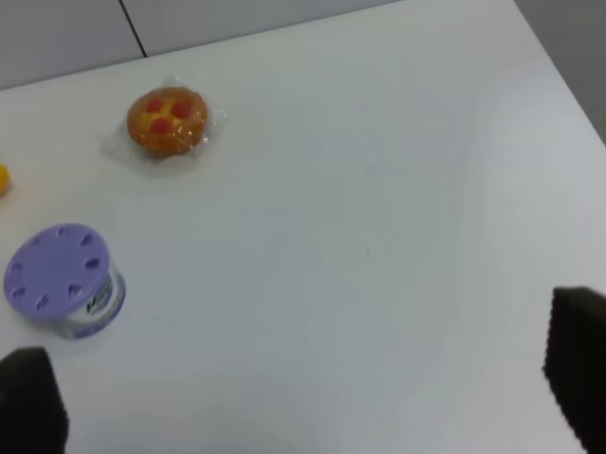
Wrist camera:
Estimate the true distance between the purple-lidded canister seen at 62,280 and the point at 72,238.
Approximately 3.7 centimetres.
depth from camera for the purple-lidded canister seen at 62,280
Approximately 43.6 centimetres.
Is the point at 565,251 more in the foreground than the point at 235,119? Answer yes or no.
Yes.
distance the point at 235,119 and the wrapped pastry seen at 164,121
Approximately 7.4 centimetres.
